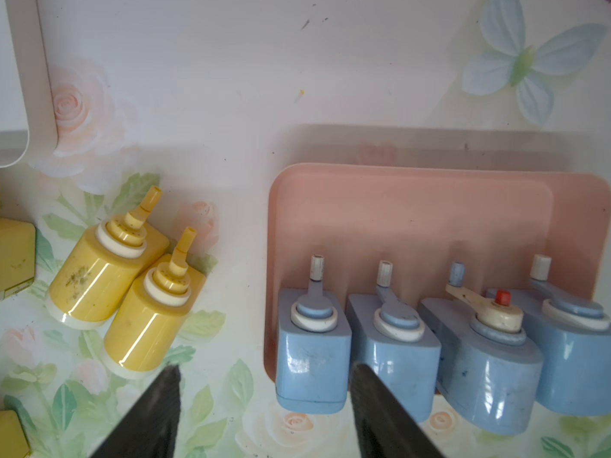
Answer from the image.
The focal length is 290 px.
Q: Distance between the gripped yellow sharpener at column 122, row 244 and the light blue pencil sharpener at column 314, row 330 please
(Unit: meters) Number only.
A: 0.148
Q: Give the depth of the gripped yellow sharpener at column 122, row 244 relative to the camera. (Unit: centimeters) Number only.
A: 20.3
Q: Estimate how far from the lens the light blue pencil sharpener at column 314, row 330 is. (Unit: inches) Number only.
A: 8.2
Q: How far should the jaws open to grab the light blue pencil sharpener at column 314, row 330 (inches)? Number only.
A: 2.0
